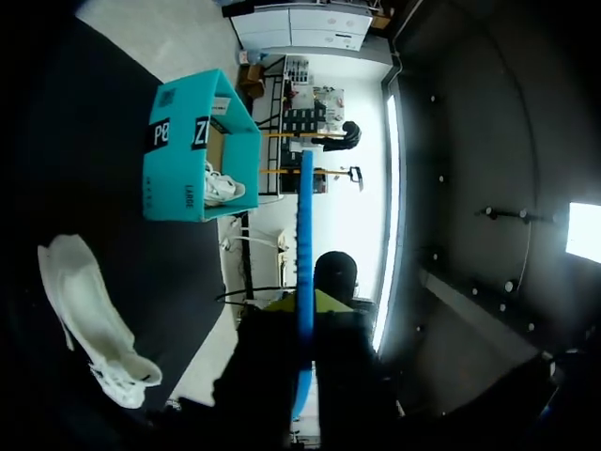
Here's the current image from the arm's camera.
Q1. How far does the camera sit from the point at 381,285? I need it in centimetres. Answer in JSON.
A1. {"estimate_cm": 330.2}

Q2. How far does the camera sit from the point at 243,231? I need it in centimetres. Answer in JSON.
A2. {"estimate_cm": 318.1}

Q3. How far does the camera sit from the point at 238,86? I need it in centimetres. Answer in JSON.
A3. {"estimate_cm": 233.6}

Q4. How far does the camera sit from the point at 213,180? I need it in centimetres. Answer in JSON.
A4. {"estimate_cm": 44.4}

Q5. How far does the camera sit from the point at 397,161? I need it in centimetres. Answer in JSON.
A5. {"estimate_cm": 276.8}

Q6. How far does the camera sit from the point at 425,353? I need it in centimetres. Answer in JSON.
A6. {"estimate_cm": 257.3}

